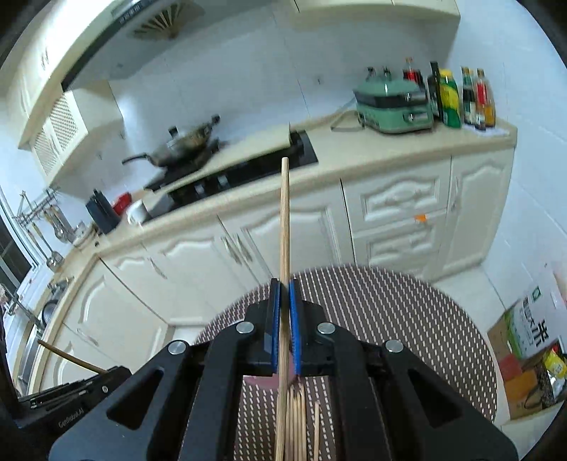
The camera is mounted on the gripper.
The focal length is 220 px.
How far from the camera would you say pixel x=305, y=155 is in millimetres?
699 mm
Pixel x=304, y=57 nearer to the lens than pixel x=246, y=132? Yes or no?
yes
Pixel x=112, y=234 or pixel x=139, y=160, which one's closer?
pixel x=112, y=234
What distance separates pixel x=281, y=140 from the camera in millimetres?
679 mm
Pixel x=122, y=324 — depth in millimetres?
853 mm
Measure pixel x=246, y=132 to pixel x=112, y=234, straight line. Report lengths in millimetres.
894 mm
